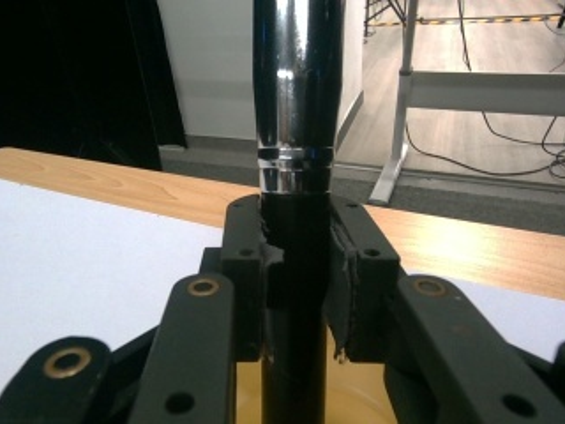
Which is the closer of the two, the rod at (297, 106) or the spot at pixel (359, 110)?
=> The rod at (297, 106) is the nearer one.
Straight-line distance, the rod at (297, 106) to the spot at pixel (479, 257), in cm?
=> About 28 centimetres, straight-line.
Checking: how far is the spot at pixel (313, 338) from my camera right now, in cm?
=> Roughly 10 centimetres from the viewpoint.
